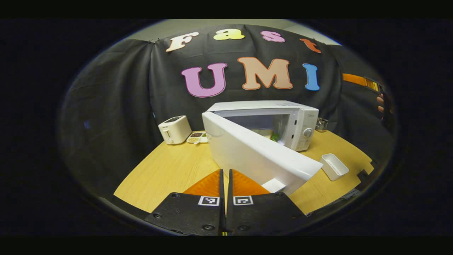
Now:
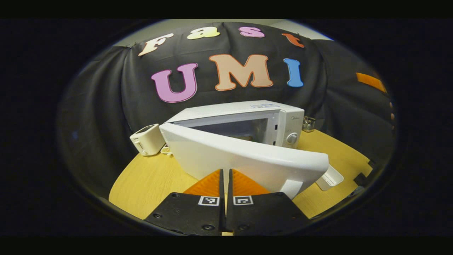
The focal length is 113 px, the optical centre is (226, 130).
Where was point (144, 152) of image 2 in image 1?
[170, 140]
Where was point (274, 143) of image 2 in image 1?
[292, 136]
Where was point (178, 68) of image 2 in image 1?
[208, 67]
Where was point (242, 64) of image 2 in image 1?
[267, 67]
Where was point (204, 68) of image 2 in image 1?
[232, 68]
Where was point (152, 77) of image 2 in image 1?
[182, 72]
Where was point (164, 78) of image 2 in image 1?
[194, 75]
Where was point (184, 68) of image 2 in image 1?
[214, 67]
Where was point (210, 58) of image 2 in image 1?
[238, 59]
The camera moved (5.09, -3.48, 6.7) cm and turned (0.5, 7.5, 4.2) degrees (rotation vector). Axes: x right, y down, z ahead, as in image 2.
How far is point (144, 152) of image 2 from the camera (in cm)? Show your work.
In image 1: (170, 140)
Lens distortion: too large to triangulate
Estimated depth ≈ 47.9 cm
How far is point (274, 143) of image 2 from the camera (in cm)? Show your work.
In image 1: (292, 136)
Lens distortion: too large to triangulate
Estimated depth ≈ 34.6 cm
